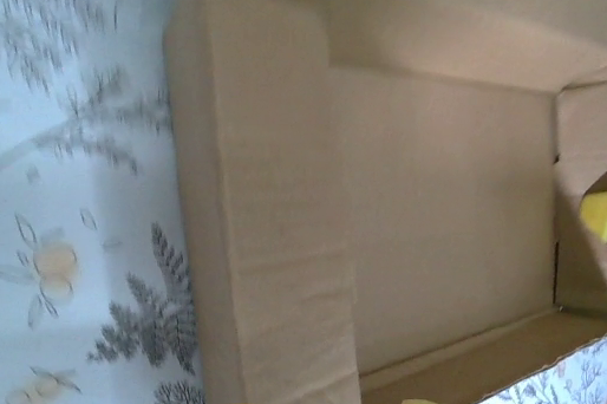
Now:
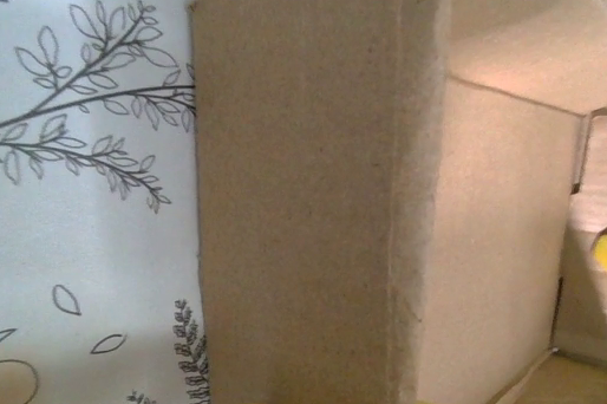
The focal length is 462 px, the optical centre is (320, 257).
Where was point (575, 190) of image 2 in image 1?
[556, 160]
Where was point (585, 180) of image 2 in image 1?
[562, 150]
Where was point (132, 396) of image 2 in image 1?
[128, 276]
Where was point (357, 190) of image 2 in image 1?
[201, 137]
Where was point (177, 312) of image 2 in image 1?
[153, 231]
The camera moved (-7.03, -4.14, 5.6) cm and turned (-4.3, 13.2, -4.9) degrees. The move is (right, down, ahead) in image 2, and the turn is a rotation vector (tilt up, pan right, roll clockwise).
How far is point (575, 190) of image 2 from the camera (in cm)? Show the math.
In image 1: (556, 160)
Lens distortion: small
With the camera's turn undone = (556, 160) rotated by (4.3, -13.2, 4.9) degrees = (445, 148)
Disparity in x = 445 - 575 = -130 px
Pixels from centre = 445 - 320 = 125 px
Depth = (focal length * move right - pixels from centre * move ahead) / disparity = (462 * (-7.03) - 125 * 5.6) / (-130) = (-3247.86 - 700) / (-130) = -3947.86 / (-130) = 30.4 cm
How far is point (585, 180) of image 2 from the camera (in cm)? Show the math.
In image 1: (562, 150)
Lens distortion: small
With the camera's turn undone = (562, 150) rotated by (4.3, -13.2, 4.9) degrees = (451, 139)
Disparity in x = 451 - 585 = -134 px
Pixels from centre = 451 - 320 = 131 px
Depth = (focal length * move right - pixels from centre * move ahead) / disparity = (462 * (-7.03) - 131 * 5.6) / (-134) = (-3247.86 - 733.6) / (-134) = -3981.46 / (-134) = 29.7 cm
